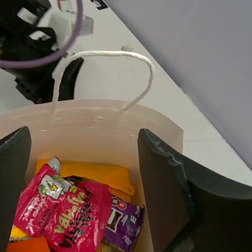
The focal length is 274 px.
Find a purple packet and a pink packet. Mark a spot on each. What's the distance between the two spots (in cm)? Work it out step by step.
Purple packet: at (121, 223), depth ≈ 31.0 cm
Pink packet: at (63, 208), depth ≈ 30.0 cm
Offset in the image plane ≈ 6.9 cm
Depth offset = 31.0 - 30.0 = 1.0 cm
Total distance = √(offset in the image plane² + depth offset²) = √(6.9² + 1.0²) = 7.0 cm
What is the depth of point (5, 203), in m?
0.110
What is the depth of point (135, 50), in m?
0.704
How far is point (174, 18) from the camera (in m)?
0.614
